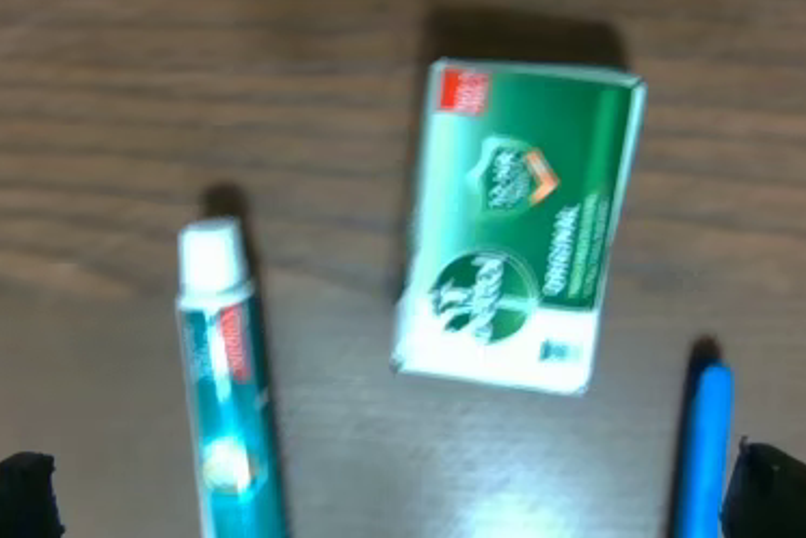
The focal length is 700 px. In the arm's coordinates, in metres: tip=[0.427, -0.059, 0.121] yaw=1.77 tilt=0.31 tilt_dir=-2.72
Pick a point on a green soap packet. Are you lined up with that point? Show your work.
Green soap packet: pixel (532, 126)
Going straight down, the gripper lands at: (400, 304)
Gap right in the image ≈ 0.034 m
Gap up in the image ≈ 0.049 m
Image right, in the arm's axes = (cos(yaw), sin(yaw)) = (cos(1.77), sin(1.77)) = (-0.198, 0.980)
Image up, in the arm's axes = (-sin(yaw), cos(yaw)) = (-0.980, -0.198)
Move = gap right × image right + gap up × image up = 0.034 × (-0.198, 0.980) + 0.049 × (-0.980, -0.198) = (-0.055, 0.024) m
New position = tip + move = (0.427, -0.059) + (-0.055, 0.024) = (0.372, -0.035) m
Distance to move = √((-0.055)² + 0.024²) = 0.060 m
Lined up (within 0.02 m)? 0.060 ≥ 0.02, so no
